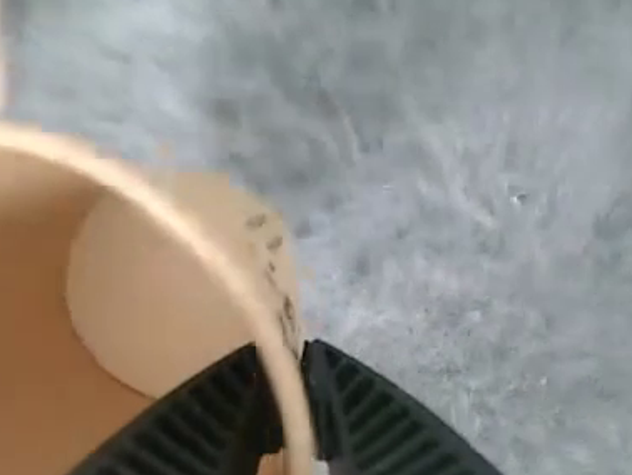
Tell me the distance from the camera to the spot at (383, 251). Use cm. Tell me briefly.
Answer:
23.2 cm, roughly.
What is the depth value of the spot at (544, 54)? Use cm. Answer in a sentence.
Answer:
It's 21.5 cm away.
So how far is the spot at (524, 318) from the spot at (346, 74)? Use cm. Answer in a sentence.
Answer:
I get 9.3 cm.
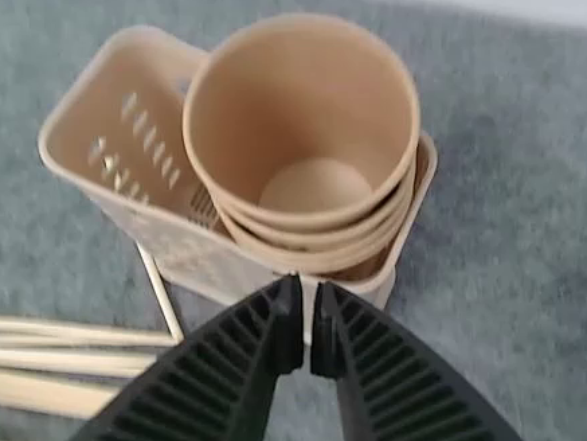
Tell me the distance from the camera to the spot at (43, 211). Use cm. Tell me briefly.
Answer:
41.3 cm, roughly.
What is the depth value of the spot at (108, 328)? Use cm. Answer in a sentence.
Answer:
It's 37.8 cm away.
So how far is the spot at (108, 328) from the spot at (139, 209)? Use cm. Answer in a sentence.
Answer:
I get 15.3 cm.
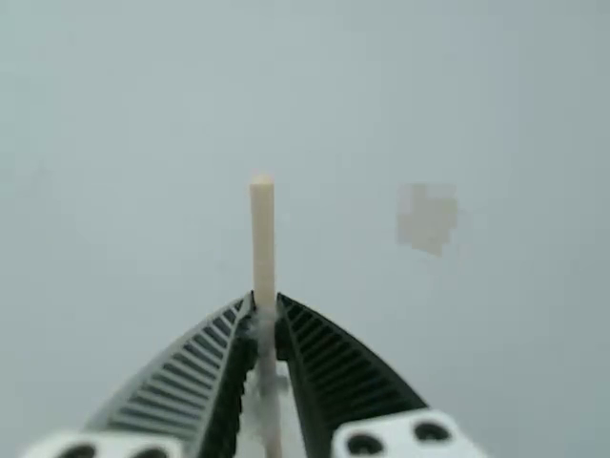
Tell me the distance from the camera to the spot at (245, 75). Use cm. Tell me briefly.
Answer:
31.7 cm, roughly.
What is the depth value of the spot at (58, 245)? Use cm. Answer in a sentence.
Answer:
It's 32.4 cm away.
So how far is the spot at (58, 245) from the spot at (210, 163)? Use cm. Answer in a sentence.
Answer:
I get 12.7 cm.
